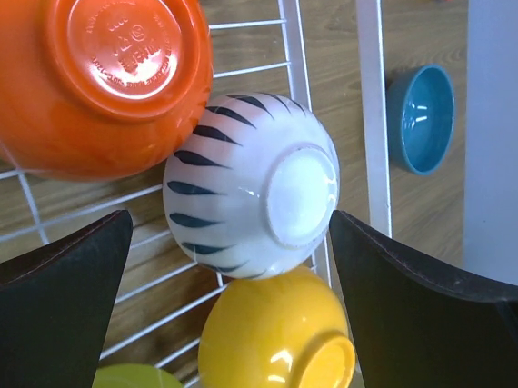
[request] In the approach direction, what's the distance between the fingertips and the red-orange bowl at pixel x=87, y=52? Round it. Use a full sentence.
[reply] The forward offset of the red-orange bowl at pixel x=87, y=52 from the gripper's fingertips along the gripper's pointing direction is 2 centimetres.
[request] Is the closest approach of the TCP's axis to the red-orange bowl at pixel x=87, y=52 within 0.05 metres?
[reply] nope
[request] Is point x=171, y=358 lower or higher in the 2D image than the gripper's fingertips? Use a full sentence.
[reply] In the 2D image, point x=171, y=358 appears lower than the gripper's fingertips.
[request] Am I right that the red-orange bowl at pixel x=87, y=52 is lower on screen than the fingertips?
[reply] Nope.
